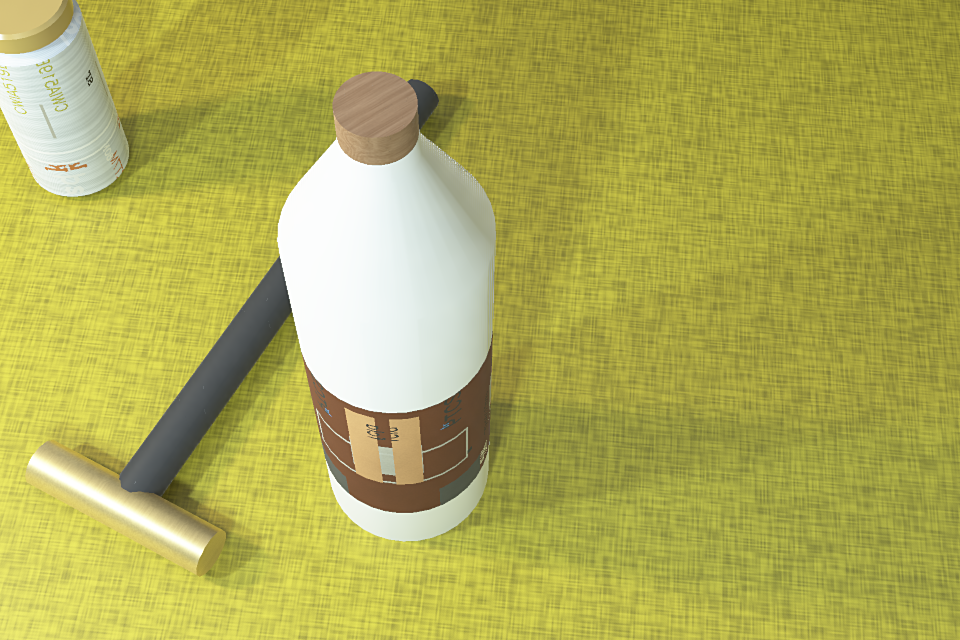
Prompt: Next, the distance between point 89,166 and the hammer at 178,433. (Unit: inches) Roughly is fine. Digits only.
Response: 7

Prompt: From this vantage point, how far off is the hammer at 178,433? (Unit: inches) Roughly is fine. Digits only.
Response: 28

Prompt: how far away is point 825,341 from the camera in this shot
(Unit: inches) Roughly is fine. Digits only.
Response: 31

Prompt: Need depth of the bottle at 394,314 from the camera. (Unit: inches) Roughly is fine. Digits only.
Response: 20

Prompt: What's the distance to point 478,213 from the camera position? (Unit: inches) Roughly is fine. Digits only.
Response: 21

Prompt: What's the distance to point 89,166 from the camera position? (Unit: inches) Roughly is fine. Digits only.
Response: 32

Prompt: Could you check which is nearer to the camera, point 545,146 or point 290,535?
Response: point 290,535

